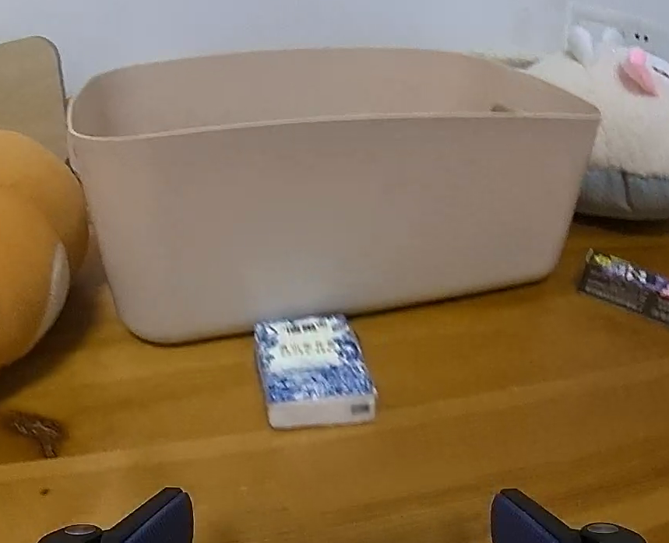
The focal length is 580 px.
**Question:** Distance from the spot at pixel (496, 30) to the small blue pack @ (315, 369)?
**Answer:** Around 53 cm.

**Question:** which one closer to camera, the spot at pixel (25, 153) or the spot at pixel (280, 393)?
**Answer:** Should be the spot at pixel (280, 393).

**Question:** I need to know: is the small blue pack @ (315, 369) over 60 cm from the camera?
**Answer:** No.

**Question:** I'd like to know the distance between the spot at pixel (206, 196) and the spot at pixel (242, 57).
**Answer:** I get 21 cm.

**Question:** Ranking the spot at pixel (660, 380) and the spot at pixel (301, 501) by distance from the camera, which comes out farther?
**Answer:** The more distant is the spot at pixel (660, 380).

**Question:** I'd like to know the distance between the spot at pixel (660, 380) and the spot at pixel (280, 393).
**Answer:** Approximately 21 cm.

**Question:** In this photo, does the spot at pixel (496, 30) lie less than 29 cm from the point the shot was taken from?
**Answer:** No.

**Question:** What's the z-distance of the spot at pixel (206, 196) from the camera?
**Answer:** Roughly 25 cm.

